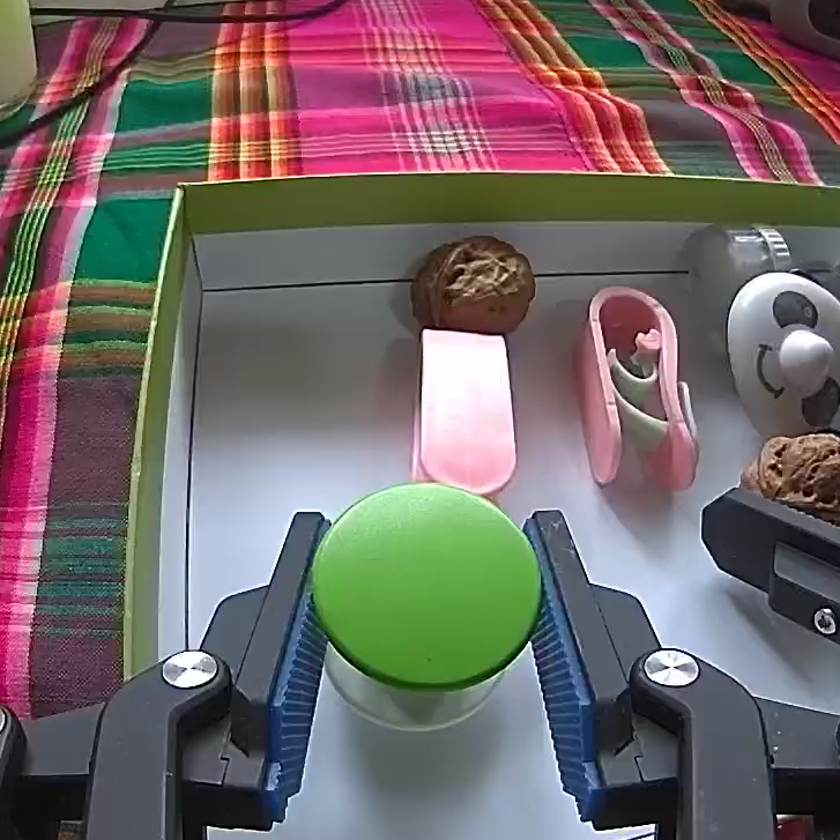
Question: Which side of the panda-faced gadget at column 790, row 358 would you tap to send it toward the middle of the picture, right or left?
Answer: right

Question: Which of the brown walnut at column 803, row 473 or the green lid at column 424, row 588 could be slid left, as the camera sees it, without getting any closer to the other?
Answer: the green lid

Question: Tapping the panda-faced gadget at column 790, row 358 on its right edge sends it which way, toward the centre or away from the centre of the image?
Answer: toward the centre

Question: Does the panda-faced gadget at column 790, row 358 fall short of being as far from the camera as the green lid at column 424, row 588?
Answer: no

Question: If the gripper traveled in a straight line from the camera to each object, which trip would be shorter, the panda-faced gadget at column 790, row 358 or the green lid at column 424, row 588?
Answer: the green lid

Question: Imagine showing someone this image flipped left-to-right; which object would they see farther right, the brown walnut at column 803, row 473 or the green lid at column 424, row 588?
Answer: the green lid

